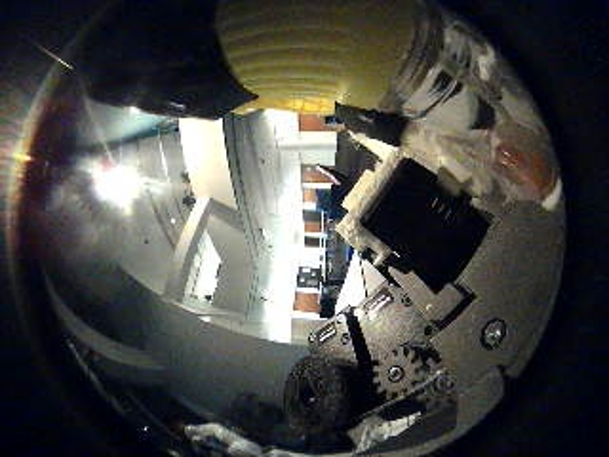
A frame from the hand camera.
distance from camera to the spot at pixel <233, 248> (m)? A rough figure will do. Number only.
4.4
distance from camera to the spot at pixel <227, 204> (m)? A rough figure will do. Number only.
3.8
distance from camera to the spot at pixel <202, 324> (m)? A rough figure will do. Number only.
1.8
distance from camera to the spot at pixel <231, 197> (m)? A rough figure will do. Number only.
3.6
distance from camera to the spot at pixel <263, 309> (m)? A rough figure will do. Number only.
4.6
